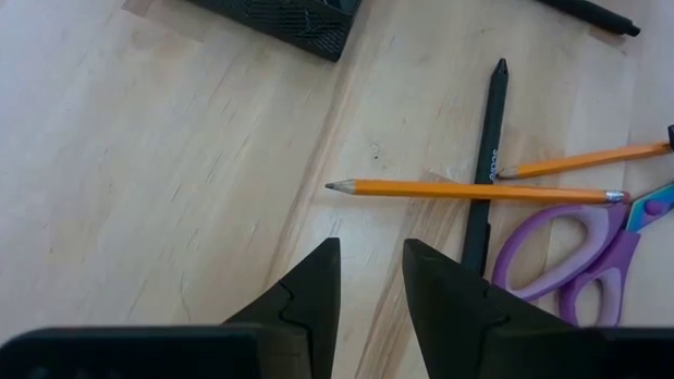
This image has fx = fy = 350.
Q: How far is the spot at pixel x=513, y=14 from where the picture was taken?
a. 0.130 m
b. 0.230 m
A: b
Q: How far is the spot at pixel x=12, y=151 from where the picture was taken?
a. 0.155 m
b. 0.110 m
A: a
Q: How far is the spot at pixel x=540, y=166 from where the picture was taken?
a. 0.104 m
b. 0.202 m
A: b
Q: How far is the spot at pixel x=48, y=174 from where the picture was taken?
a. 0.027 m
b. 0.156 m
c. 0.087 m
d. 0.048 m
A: b
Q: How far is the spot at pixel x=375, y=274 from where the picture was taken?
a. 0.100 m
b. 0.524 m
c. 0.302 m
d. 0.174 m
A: d
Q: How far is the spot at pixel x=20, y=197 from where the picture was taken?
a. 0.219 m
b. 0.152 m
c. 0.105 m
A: b
